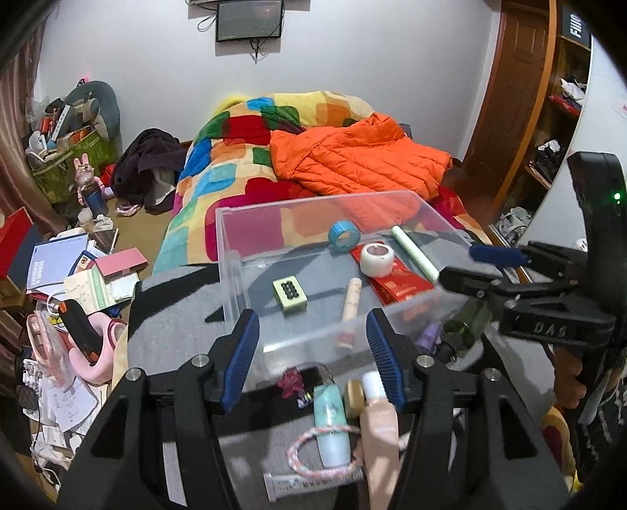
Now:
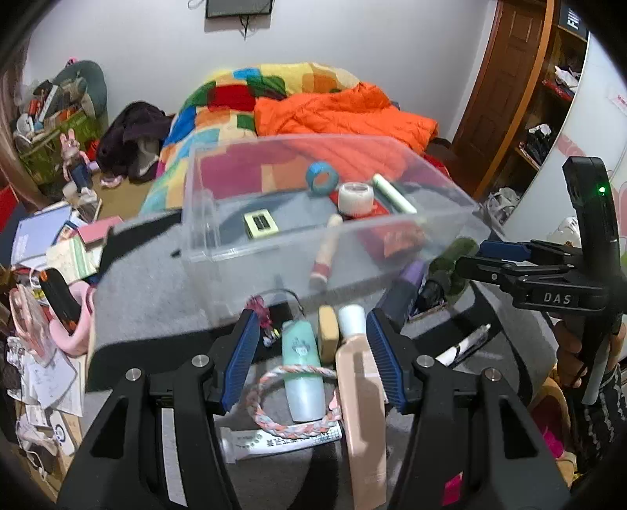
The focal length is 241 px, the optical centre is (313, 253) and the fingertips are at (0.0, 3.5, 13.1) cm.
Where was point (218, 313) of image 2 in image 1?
[256, 379]
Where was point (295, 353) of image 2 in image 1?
[326, 415]
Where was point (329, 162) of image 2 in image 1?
[350, 216]
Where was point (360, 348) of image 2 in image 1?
[381, 409]
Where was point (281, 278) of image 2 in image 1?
[312, 351]
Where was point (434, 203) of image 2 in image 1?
[450, 258]
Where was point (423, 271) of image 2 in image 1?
[438, 332]
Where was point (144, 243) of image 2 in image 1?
[175, 302]
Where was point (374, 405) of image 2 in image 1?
[390, 452]
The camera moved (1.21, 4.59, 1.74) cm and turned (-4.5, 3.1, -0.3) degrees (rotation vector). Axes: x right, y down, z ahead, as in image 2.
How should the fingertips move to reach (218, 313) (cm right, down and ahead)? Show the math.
In image 1: (256, 379)
Lens distortion: too large to triangulate
Depth by eye ≈ 15.8 cm
Right of the camera ≈ -6.7 cm
Down from the camera ≈ 4.2 cm
From the fingertips = (right, down, depth) - fingertips = (-6.7, 4.2, 15.8) - (0.0, 3.5, 13.1) = (-6.7, 0.7, 2.7) cm
If I closed now, would that point be between the fingertips? no
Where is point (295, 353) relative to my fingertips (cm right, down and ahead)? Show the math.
In image 1: (326, 415)
Lens distortion: too large to triangulate
Depth by eye ≈ 14.6 cm
Right of the camera ≈ -1.2 cm
Down from the camera ≈ 6.5 cm
From the fingertips = (right, down, depth) - fingertips = (-1.2, 6.5, 14.6) - (0.0, 3.5, 13.1) = (-1.2, 3.0, 1.5) cm
If I closed now, would that point be between the fingertips? no
